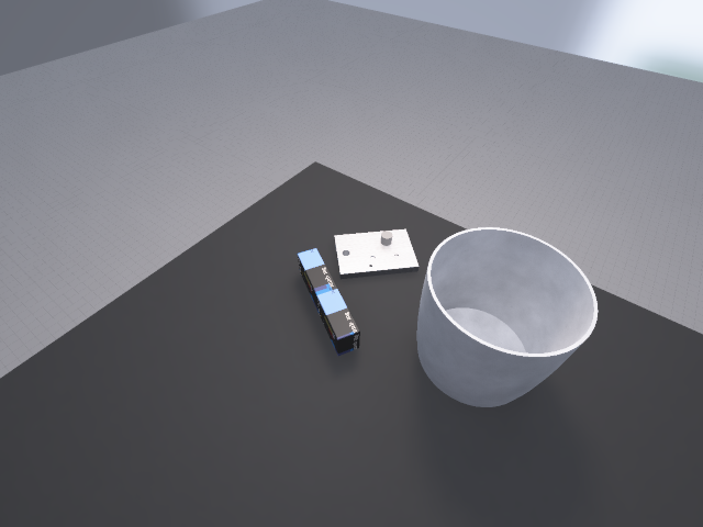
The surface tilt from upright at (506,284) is 4 deg.
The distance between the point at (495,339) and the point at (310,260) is 0.313 m.
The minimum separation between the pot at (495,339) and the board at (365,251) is 0.084 m.
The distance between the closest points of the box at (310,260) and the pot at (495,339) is 0.079 m.
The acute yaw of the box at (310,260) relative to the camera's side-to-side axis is 66 deg.
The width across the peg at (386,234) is 0.021 m.
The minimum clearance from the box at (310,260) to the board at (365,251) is 0.025 m.
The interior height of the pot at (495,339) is 0.162 m.
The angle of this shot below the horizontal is 48 deg.
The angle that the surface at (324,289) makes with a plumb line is 90 deg.
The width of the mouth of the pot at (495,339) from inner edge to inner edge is 0.180 m.
